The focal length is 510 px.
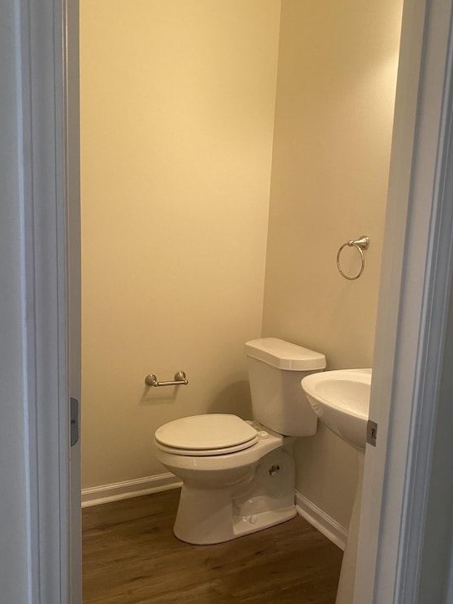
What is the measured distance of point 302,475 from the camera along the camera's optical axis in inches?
97.7

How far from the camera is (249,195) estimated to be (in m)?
2.64

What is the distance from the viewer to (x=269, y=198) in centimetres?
269

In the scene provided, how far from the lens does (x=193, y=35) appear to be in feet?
7.85

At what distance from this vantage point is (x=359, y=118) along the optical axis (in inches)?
81.7

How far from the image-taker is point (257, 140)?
2.61 m

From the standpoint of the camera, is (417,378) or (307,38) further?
(307,38)

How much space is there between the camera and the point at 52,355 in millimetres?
761

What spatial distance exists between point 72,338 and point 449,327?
76cm

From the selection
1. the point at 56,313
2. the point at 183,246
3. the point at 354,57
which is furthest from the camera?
the point at 183,246

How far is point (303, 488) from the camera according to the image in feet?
8.11

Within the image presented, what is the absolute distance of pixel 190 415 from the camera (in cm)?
268

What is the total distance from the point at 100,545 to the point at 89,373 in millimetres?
742

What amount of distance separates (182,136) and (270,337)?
1.09 m

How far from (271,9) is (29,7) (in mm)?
2169

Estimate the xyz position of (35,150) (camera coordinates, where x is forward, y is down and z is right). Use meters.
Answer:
(0.72, -0.21, -0.27)

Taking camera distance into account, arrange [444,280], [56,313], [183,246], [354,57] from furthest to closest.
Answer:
[183,246] > [354,57] > [444,280] > [56,313]

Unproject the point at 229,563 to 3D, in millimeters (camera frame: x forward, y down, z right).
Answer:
(2068, 1060, 13)

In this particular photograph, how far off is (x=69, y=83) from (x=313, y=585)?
1924 millimetres

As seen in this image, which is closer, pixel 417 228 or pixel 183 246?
pixel 417 228

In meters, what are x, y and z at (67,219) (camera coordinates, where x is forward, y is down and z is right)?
(0.78, -0.13, -0.24)

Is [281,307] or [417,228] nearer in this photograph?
[417,228]

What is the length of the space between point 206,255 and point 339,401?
1097 millimetres
